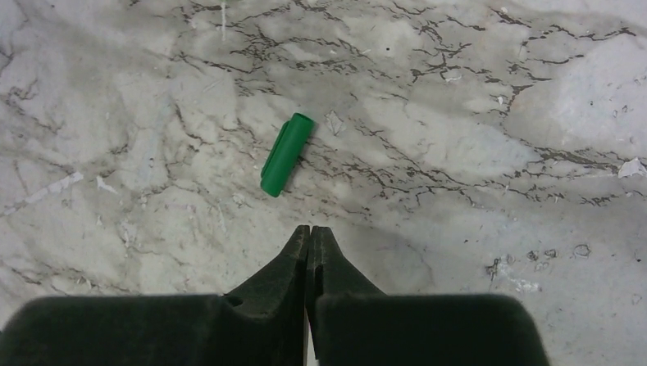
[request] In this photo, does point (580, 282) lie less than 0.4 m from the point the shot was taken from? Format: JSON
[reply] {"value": true}
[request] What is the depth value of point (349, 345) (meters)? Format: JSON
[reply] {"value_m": 0.031}
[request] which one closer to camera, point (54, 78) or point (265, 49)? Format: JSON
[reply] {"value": "point (265, 49)"}
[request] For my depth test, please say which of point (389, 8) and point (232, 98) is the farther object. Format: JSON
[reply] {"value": "point (232, 98)"}
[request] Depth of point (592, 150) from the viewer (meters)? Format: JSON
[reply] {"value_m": 0.139}
